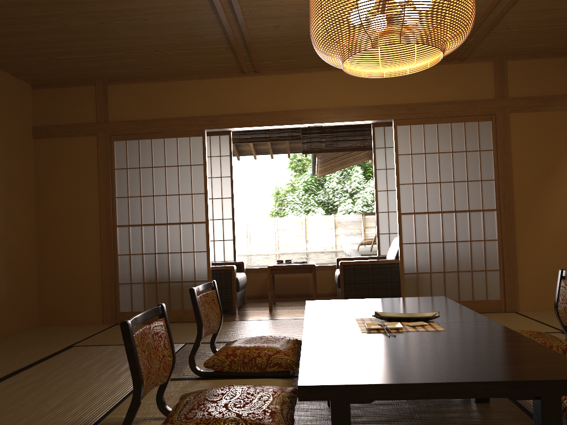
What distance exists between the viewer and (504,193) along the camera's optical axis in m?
4.78

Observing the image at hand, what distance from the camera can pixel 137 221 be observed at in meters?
8.65

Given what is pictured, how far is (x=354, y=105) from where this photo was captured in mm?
4897

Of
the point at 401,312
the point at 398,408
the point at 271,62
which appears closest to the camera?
the point at 398,408

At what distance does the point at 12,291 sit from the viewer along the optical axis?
4.63m

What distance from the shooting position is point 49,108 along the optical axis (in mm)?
5086

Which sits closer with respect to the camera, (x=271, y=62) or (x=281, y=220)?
(x=271, y=62)

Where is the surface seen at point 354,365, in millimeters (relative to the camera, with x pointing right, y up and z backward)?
(262, -532, -1823)

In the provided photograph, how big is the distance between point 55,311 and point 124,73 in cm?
251

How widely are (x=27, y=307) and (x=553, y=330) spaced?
4780mm

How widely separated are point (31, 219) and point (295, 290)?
328 centimetres

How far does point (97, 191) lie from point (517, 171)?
13.8 ft

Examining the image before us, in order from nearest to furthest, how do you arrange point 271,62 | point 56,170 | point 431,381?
1. point 431,381
2. point 271,62
3. point 56,170

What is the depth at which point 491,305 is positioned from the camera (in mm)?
4794

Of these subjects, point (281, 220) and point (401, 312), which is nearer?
point (401, 312)

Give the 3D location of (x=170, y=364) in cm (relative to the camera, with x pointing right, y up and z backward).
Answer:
(-53, -66, -230)

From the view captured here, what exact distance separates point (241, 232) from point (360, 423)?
1070 centimetres

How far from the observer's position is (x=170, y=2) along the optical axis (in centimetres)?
343

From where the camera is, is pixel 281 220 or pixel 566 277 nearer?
pixel 566 277

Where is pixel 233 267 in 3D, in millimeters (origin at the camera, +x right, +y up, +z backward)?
(-540, -488, -5290)

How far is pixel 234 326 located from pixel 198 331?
5.34 feet

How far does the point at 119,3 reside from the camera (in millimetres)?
3412

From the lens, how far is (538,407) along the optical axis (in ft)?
5.53
